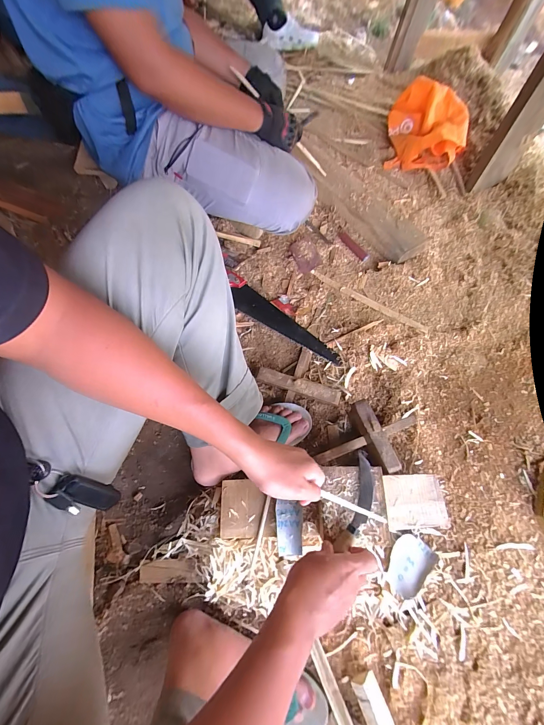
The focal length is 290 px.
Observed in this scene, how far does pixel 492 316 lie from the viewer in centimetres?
75.8

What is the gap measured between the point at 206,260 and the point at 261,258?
51.1 cm

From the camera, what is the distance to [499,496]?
1.876ft

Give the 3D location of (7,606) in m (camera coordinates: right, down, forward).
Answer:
(-0.252, 0.232, 0.274)

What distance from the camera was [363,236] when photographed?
870 mm

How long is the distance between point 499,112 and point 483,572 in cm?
134.4

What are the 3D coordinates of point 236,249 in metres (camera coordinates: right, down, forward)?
(-0.102, -0.324, 0.825)

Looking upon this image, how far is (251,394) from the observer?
20.14 inches

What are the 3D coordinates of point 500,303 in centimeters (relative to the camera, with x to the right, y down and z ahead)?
(61.4, -16.0, 77.4)

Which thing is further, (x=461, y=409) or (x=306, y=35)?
(x=306, y=35)

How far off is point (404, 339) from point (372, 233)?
0.363 metres

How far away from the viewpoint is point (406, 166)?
1030 millimetres

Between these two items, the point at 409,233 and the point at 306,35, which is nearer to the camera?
the point at 409,233

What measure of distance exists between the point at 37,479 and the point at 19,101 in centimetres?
104.5

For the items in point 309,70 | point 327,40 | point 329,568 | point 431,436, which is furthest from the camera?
point 327,40

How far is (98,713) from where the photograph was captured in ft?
0.896

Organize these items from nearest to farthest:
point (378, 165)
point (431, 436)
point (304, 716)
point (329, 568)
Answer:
point (329, 568) < point (304, 716) < point (431, 436) < point (378, 165)

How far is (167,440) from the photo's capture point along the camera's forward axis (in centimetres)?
62.5

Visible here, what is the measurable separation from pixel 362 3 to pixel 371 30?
179 millimetres

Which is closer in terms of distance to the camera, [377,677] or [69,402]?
[69,402]

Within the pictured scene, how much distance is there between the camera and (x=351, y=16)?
1468mm

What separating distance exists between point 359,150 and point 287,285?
0.699 m

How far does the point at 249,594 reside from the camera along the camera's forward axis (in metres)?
0.497
